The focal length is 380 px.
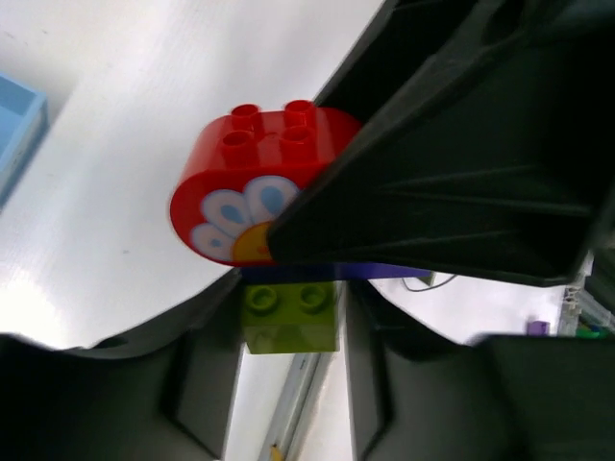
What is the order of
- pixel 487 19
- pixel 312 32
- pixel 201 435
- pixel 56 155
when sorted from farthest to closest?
pixel 312 32
pixel 56 155
pixel 201 435
pixel 487 19

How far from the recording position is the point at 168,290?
1.086 feet

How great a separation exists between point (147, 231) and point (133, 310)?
0.07m

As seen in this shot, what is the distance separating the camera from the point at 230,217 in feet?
0.35

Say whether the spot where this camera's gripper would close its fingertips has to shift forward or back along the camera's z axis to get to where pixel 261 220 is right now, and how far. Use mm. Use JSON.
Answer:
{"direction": "back", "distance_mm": 42}

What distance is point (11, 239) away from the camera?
271 millimetres

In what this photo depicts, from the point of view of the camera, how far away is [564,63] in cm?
7.0

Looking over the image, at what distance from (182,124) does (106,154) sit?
70 mm

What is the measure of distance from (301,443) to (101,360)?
40.5 cm

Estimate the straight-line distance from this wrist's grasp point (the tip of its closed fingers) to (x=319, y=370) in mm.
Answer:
296

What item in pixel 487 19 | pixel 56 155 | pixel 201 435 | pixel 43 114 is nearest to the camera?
pixel 487 19

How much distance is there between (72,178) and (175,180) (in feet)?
0.26

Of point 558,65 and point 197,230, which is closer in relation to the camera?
point 558,65

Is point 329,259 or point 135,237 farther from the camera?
point 135,237

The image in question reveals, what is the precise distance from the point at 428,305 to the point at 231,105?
0.35 m

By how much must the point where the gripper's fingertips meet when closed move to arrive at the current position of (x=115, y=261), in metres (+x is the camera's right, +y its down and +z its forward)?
(-0.151, 0.006, 0.159)

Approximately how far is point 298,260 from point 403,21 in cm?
7.3

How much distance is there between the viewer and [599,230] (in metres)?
0.08

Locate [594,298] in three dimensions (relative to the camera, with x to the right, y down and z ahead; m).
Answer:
(0.597, 0.134, 0.777)

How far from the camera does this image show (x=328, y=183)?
0.09m

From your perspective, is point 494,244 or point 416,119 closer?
point 416,119

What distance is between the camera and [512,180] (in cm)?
8.6

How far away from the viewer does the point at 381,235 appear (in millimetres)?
103

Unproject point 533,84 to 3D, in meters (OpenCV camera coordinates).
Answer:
(0.044, -0.029, 0.073)

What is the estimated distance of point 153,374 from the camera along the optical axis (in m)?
0.07

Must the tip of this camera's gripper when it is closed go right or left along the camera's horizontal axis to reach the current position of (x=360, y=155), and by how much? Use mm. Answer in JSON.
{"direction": "right", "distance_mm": 18}

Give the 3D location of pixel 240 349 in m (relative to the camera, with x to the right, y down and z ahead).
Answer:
(-0.024, 0.042, 0.136)
